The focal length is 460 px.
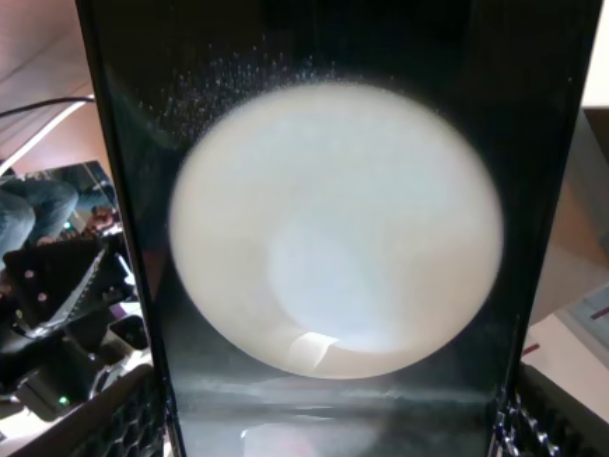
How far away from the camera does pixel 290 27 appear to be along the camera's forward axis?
0.06 m

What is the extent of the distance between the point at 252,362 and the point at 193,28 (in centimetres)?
5.9

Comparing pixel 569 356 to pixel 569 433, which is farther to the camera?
pixel 569 356

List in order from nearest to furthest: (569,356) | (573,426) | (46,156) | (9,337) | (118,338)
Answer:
1. (573,426)
2. (118,338)
3. (9,337)
4. (46,156)
5. (569,356)

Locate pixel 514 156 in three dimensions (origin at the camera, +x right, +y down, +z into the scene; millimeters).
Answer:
(33, -11, 68)

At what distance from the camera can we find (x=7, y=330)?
44.1 cm

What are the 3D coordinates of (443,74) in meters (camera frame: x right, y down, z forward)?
(0.020, -0.022, 0.064)

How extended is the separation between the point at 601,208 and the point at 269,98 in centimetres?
105.6

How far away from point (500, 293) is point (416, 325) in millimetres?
16

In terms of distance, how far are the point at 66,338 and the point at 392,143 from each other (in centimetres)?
44.8

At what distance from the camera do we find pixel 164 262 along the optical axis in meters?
0.08

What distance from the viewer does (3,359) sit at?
44.5cm

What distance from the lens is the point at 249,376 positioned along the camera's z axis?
0.09 metres

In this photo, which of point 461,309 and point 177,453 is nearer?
point 461,309

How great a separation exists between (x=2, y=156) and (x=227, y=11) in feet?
2.12

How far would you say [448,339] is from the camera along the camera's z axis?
82mm

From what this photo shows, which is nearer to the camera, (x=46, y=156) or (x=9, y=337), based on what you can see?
(x=9, y=337)

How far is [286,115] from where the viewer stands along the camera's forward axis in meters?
0.07

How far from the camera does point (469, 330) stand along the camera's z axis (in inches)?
3.25

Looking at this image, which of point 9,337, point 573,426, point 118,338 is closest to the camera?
point 573,426

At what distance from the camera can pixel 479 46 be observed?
6.2 cm

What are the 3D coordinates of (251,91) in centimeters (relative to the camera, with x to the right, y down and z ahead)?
(-0.8, -2.0, 6.8)

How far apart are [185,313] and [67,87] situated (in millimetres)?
517
